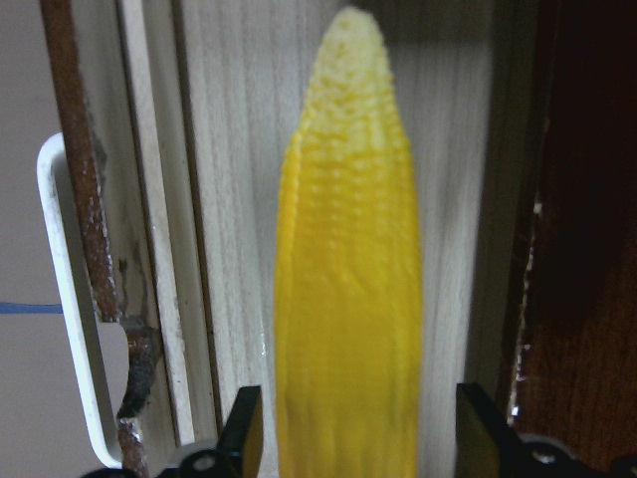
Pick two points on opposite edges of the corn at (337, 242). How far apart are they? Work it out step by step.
Actual span ≈ 4.8 cm
Edges: (277, 242), (420, 242)
Span in pixels = 420 − 277 = 143 px
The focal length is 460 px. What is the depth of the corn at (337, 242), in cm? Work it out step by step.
Distance from the camera = focal length × actual span / span in pixels = 460 × 4.8 / 143 = 15.4 cm
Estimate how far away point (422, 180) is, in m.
0.186
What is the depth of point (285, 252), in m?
0.152
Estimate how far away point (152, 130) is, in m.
0.170
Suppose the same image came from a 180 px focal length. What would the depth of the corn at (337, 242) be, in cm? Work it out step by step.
Distance from the camera = focal length × actual span / span in pixels = 180 × 4.8 / 143 = 6.0 cm
